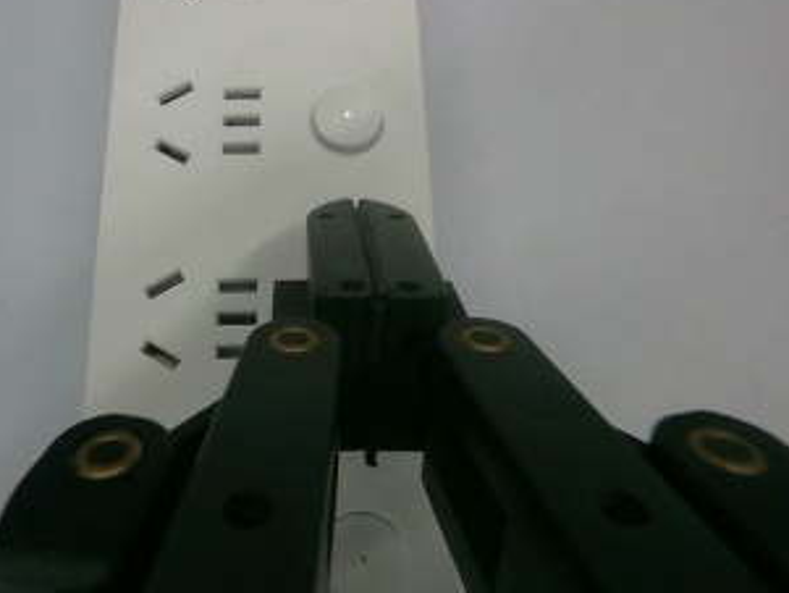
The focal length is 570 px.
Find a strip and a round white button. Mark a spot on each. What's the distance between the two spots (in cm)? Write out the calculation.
Strip: pixel (268, 161), depth ≈ 12.1 cm
Round white button: pixel (347, 119), depth ≈ 12.2 cm
Offset in the image plane ≈ 1.9 cm
Depth offset = 12.2 − 12.1 = 0.1 cm
Distance = √(offset in the image plane² + depth offset²) = √(1.9² + 0.1²) = 1.9 cm
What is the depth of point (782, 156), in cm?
15.1
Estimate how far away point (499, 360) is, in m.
0.07
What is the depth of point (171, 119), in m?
0.12
